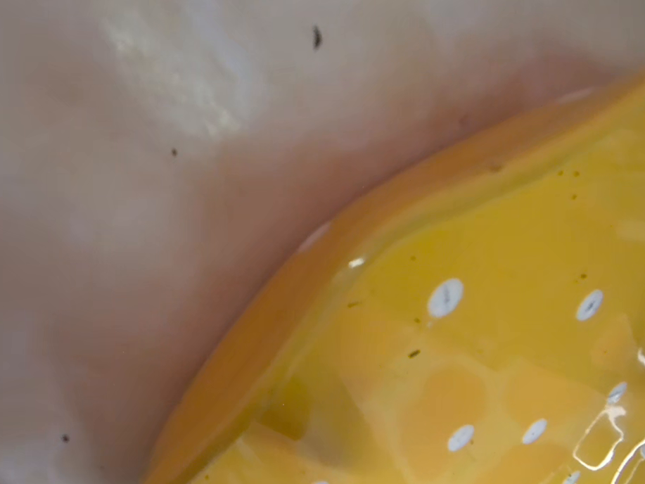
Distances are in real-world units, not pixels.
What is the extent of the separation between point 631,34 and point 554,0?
0.024 metres

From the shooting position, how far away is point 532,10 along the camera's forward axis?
9.6cm

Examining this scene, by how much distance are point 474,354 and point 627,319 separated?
5.1 centimetres

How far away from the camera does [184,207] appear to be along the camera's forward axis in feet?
0.241

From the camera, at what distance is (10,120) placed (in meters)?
0.056

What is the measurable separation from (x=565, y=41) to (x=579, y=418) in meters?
0.101

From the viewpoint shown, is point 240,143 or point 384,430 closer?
point 240,143

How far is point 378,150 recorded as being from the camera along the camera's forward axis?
0.295ft

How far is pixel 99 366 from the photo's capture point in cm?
7.5

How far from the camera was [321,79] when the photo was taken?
79mm

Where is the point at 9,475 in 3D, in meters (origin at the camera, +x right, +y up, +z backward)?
(-0.057, -0.040, -0.073)

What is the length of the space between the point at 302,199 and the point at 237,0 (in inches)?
1.22

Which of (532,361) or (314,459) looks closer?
(314,459)

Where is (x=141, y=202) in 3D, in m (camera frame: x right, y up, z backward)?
(-0.028, 0.006, -0.069)

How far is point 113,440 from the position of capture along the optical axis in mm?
83

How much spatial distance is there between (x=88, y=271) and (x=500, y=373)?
9.8cm

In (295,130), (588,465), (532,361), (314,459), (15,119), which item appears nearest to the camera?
(15,119)

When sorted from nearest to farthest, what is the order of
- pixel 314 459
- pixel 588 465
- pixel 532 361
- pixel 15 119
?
1. pixel 15 119
2. pixel 314 459
3. pixel 532 361
4. pixel 588 465

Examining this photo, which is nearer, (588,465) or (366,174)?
(366,174)

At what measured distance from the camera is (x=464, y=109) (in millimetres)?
97

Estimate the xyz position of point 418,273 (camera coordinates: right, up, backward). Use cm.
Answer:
(1.7, -0.6, -9.4)

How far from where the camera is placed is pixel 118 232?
6.9 cm

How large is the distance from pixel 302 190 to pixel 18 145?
0.148 feet
